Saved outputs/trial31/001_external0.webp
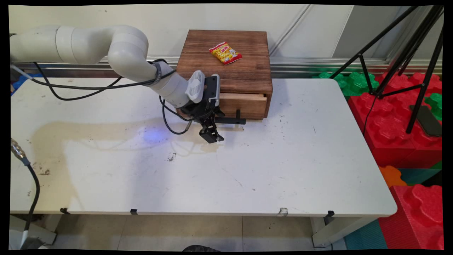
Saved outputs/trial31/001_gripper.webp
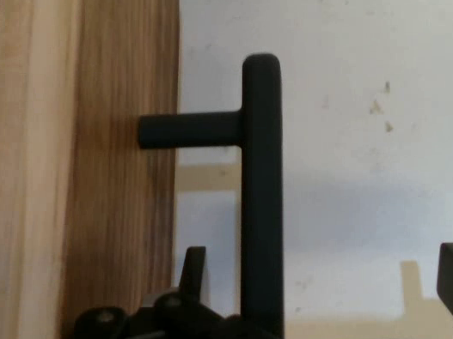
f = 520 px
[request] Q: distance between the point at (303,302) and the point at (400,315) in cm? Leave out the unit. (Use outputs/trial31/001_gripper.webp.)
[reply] 4.2
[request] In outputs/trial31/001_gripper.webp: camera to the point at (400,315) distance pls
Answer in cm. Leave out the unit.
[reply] 23.1
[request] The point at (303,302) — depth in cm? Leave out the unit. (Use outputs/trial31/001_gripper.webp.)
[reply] 24.0
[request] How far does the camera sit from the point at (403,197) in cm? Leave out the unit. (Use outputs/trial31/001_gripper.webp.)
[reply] 24.1
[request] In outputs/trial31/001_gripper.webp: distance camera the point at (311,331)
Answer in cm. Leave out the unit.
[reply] 23.6
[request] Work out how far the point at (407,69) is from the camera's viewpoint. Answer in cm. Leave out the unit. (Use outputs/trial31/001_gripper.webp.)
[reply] 25.5
